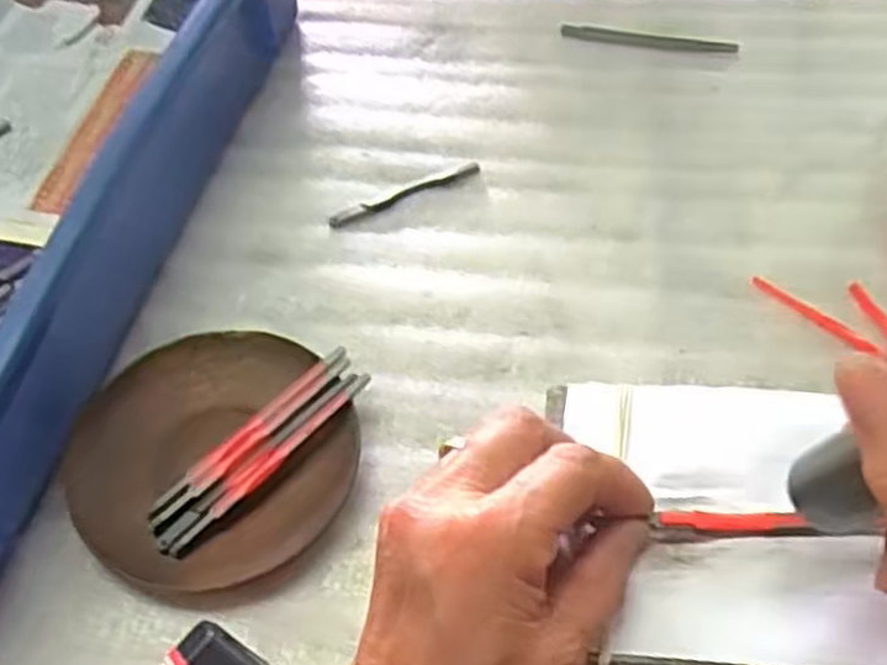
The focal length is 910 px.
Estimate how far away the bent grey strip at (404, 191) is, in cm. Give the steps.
Edge pixels: (328, 225), (479, 164)
Actual size ~ 8.1 cm
Size in pixels = sqrt((479 - 328)**2 + (225 - 164)**2) = 163 px
Depth = focal length * actual size / size in pixels = 910 * 8.1 / 163 = 45.2 cm
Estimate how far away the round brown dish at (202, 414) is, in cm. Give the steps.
Edge pixels: (62, 462), (359, 462)
Actual size ~ 12.1 cm
Size in pixels = 359 - 62 = 297 px
Depth = focal length * actual size / size in pixels = 910 * 12.1 / 297 = 37.1 cm
